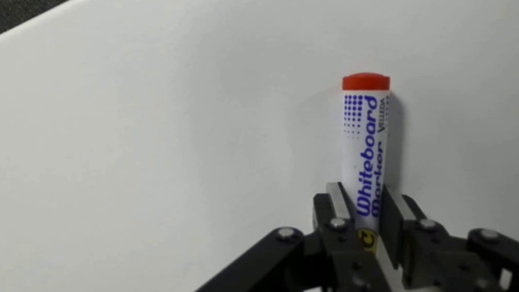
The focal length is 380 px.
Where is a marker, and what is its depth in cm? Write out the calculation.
Pixel: (364, 139)
Edge pixels: (365, 227), (366, 72)
Size in pixels = √((366 − 365)² + (227 − 72)²) = 155 px
Physical size ≈ 6.5 cm
Distance from the camera = focal length × physical size / size in pixels = 380 × 6.5 / 155 = 15.9 cm
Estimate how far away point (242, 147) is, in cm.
18.4
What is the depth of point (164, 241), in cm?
19.7
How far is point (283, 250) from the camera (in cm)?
11.3
